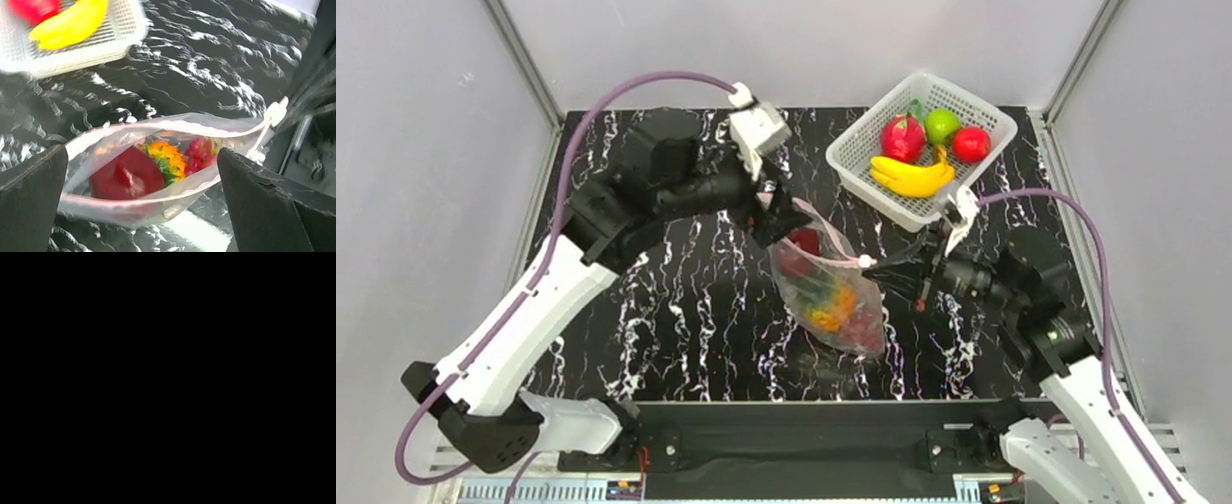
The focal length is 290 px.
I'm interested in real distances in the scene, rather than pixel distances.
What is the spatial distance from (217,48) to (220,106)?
0.137 m

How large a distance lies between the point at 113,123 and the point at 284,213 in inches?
18.70

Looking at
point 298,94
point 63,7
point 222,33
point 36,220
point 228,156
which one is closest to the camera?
point 36,220

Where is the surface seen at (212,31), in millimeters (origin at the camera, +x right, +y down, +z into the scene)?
(98, -209, 642)

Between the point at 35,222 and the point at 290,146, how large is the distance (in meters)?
0.548

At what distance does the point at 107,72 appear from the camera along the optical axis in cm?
57.3

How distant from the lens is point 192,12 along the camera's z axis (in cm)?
65.4

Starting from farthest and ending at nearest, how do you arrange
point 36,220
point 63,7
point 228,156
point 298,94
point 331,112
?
point 63,7, point 331,112, point 298,94, point 228,156, point 36,220

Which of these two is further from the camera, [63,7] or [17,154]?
[63,7]

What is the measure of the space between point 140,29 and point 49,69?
0.596 ft

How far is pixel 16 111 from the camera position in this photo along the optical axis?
0.519m

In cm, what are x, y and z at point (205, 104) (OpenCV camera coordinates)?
(7.4, -4.4, 57.8)

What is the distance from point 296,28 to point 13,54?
60.9 cm

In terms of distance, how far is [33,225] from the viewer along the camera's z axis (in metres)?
0.104

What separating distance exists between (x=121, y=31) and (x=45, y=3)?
0.154 meters

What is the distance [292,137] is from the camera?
0.581m

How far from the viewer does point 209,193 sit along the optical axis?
51.9cm

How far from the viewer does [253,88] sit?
60.5cm

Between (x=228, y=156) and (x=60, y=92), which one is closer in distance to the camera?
(x=228, y=156)

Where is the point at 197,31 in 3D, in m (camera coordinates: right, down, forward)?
(0.065, -0.210, 0.637)

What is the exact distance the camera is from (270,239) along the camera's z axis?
0.291 feet

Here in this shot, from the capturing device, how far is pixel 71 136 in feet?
1.699
